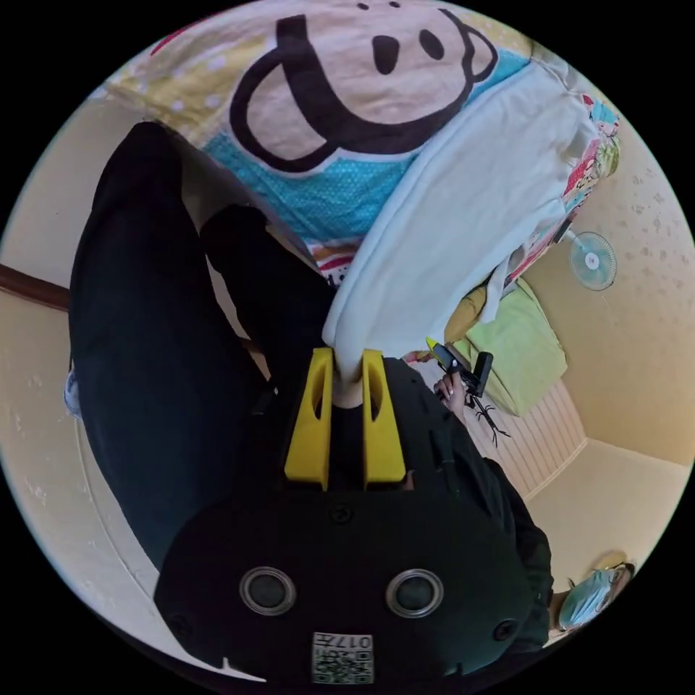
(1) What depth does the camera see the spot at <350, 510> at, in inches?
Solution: 1.8 inches
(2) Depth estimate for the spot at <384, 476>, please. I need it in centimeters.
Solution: 6.1 centimeters
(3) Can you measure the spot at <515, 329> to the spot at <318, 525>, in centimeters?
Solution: 219.4 centimeters
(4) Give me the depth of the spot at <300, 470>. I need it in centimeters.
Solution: 6.1 centimeters
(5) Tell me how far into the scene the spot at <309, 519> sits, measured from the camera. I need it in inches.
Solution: 1.7 inches
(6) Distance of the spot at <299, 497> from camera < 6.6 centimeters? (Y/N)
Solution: Y
